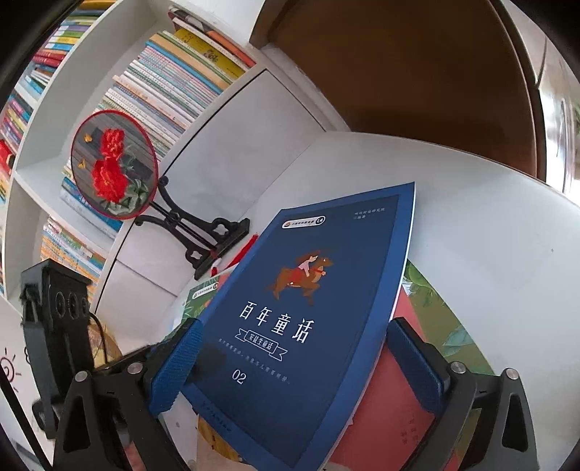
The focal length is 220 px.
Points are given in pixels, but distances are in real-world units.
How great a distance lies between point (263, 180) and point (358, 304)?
32.9 cm

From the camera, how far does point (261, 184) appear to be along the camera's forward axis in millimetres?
399

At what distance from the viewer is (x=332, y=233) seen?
0.621 ft

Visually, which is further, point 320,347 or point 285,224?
point 285,224

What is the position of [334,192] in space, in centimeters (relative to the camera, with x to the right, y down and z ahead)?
(4.8, -7.5, 24.7)

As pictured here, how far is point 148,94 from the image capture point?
0.272m

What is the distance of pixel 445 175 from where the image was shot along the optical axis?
14.9cm

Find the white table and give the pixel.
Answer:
(489, 225)

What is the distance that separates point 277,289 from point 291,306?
2.6cm

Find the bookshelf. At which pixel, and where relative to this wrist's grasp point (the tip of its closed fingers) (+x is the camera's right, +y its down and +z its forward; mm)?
(174, 86), offset (-225, -359, 154)

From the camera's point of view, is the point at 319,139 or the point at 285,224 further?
the point at 319,139

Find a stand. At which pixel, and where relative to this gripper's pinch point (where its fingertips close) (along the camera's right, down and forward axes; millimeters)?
(219, 249), offset (-128, -51, 242)

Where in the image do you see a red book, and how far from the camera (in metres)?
(392, 409), 0.083 metres

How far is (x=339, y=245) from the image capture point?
0.175 metres

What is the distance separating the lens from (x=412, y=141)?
198 mm

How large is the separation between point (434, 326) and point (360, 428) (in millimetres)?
66

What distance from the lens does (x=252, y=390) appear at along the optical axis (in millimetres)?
127

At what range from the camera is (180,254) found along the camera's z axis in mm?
417

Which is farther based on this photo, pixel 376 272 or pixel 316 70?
pixel 316 70

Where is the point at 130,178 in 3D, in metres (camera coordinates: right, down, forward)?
(-0.256, -0.124, 0.268)

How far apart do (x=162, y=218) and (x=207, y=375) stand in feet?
0.979
